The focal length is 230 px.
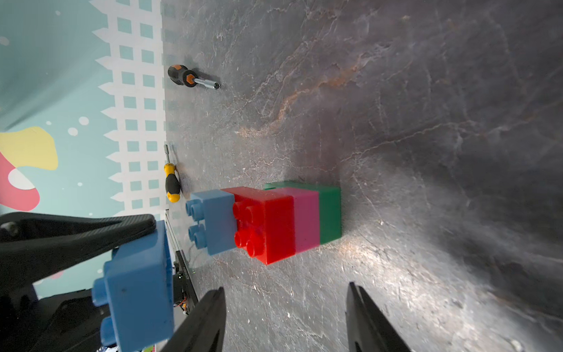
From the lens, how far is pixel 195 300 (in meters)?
0.531

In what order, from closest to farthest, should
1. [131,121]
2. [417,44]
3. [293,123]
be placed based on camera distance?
[417,44]
[293,123]
[131,121]

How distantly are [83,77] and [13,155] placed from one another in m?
0.247

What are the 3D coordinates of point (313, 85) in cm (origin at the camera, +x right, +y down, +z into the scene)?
(2.3, -6.0, 16.4)

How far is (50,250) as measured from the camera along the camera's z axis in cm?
10.5

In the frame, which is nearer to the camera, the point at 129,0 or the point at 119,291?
the point at 119,291

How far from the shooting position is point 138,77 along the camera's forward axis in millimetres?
660

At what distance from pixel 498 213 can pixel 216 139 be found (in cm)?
31.5

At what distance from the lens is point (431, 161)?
0.104 metres

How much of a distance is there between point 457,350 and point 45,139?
0.863m

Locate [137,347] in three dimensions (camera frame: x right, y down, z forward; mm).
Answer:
(-61, 67, 96)

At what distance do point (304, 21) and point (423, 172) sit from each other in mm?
128

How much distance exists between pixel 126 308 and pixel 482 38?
0.171m

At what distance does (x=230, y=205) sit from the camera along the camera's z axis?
0.454 ft

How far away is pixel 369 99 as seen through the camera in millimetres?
128

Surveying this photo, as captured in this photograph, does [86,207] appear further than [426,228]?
Yes

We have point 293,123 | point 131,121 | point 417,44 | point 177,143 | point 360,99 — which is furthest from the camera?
point 131,121

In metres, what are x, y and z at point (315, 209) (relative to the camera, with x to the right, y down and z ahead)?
(0.020, 0.018, 0.136)

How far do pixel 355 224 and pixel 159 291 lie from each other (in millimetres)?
109

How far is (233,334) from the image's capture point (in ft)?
1.115

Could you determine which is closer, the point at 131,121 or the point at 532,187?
the point at 532,187

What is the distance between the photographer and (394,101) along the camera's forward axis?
116 mm

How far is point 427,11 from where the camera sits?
10.2 centimetres
